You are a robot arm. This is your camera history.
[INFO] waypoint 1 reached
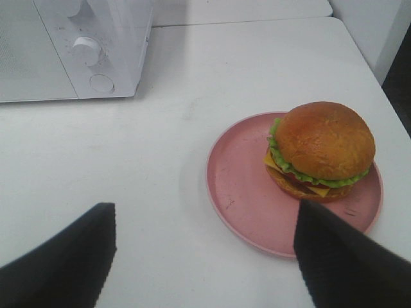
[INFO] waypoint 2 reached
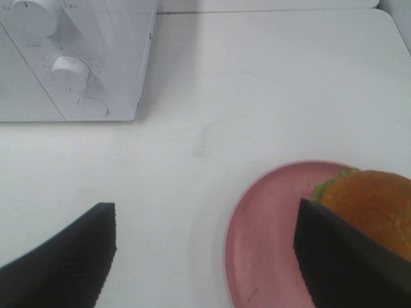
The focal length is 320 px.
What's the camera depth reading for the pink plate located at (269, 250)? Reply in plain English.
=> It's about 34.1 cm away.
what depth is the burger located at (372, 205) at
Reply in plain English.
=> Close to 26.0 cm.
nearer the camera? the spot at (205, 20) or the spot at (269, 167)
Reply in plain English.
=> The spot at (269, 167), I think.
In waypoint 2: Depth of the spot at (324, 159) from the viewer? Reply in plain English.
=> Somewhere near 40.5 cm.
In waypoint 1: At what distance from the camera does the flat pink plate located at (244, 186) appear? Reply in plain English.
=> Roughly 41.7 cm.
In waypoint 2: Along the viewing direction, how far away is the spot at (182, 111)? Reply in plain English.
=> It's about 45.3 cm away.
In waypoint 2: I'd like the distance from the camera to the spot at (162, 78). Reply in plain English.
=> 48.8 cm.
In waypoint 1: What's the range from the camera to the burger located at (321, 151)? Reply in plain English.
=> Close to 33.6 cm.
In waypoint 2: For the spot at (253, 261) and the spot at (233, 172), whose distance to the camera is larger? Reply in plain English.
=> That's the spot at (233, 172).
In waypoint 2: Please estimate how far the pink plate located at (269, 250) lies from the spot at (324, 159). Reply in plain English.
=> Around 13.9 cm, point to point.
